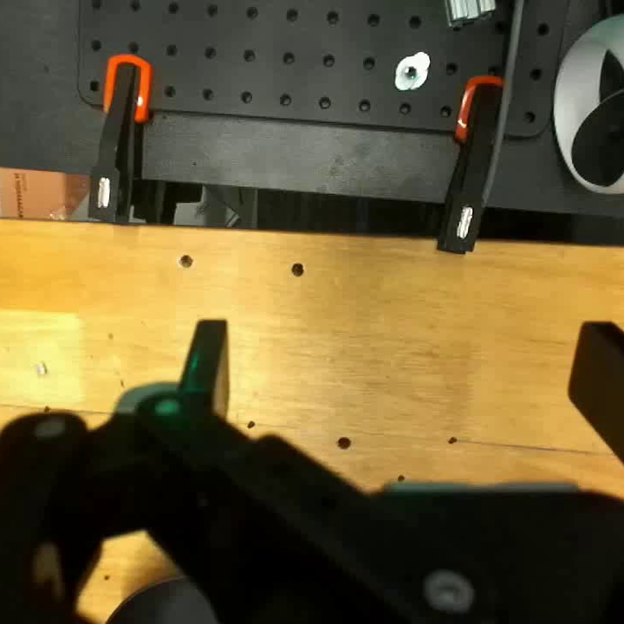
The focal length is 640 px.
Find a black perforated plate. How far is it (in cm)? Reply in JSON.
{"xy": [276, 59], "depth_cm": 43.9}
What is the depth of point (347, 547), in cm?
7.3
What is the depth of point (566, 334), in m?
0.456
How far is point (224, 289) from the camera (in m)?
0.482
